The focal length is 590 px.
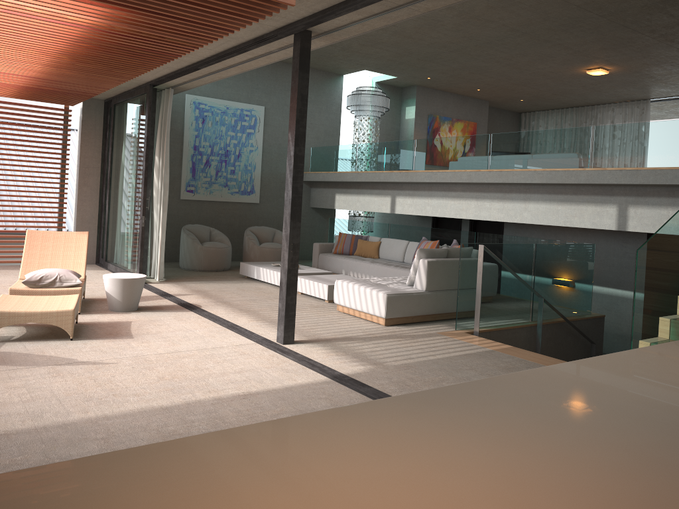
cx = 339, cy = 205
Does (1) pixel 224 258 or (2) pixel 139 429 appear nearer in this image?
(2) pixel 139 429

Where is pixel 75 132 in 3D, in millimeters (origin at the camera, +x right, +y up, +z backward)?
(-8172, 2248, -18167)

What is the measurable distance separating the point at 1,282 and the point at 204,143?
4680mm

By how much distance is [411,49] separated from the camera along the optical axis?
11020 mm

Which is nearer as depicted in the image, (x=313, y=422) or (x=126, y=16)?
(x=313, y=422)

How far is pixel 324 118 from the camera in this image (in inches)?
525

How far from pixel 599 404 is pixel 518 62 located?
11.0 metres

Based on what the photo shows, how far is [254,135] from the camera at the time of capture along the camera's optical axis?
12.3 metres

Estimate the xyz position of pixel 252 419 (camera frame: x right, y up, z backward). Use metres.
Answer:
(-0.54, -1.33, -3.64)

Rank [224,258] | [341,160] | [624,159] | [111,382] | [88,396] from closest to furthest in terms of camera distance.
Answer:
[88,396]
[111,382]
[624,159]
[224,258]
[341,160]

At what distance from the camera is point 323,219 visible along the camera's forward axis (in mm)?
13436

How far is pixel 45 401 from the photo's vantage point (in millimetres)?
3750

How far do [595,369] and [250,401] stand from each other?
2.70 metres

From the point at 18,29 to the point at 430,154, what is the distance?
6.54 metres

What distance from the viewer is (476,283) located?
265 inches

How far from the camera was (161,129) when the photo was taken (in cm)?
905

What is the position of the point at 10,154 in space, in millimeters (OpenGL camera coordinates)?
(-5475, 843, -9765)

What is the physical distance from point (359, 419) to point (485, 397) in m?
0.37

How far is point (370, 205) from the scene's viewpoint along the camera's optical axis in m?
11.5

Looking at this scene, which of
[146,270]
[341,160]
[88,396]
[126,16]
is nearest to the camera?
[88,396]

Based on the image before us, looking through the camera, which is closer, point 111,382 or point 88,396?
point 88,396

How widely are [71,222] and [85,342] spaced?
353 inches

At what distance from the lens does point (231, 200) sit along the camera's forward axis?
12.0 metres
